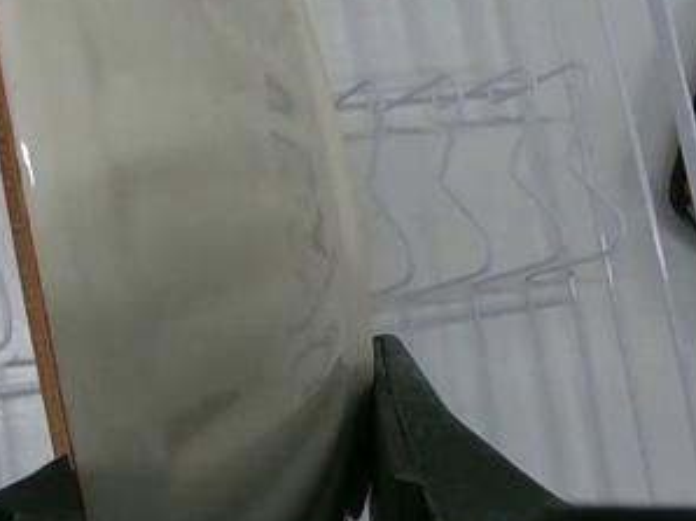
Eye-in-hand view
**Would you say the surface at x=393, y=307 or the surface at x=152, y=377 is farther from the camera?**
The surface at x=393, y=307.

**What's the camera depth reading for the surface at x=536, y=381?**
447 mm.

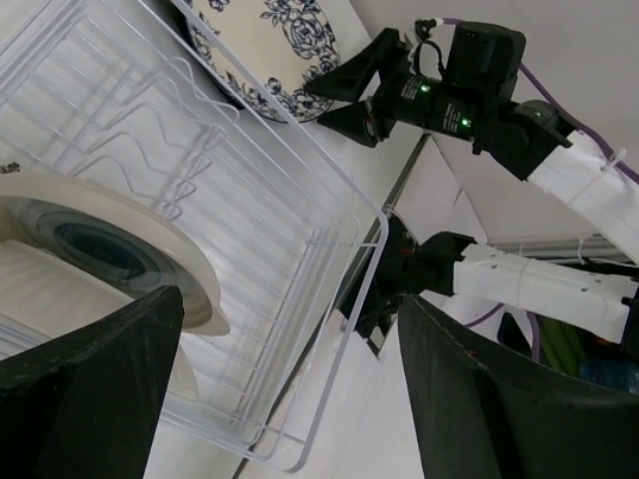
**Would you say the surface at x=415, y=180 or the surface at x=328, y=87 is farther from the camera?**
The surface at x=415, y=180.

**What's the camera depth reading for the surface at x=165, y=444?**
469 mm.

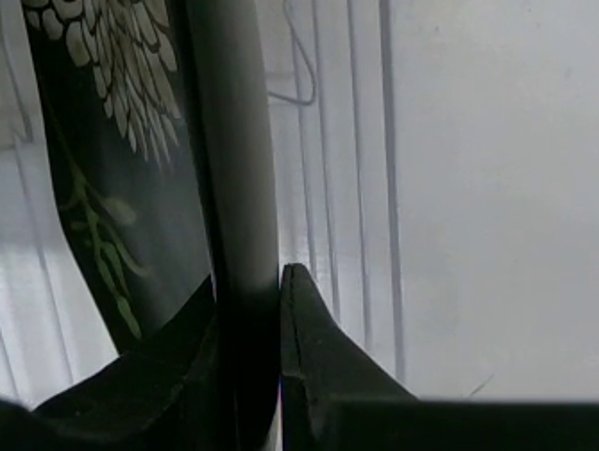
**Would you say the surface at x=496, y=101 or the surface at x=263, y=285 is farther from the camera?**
The surface at x=496, y=101.

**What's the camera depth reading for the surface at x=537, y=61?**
415 mm.

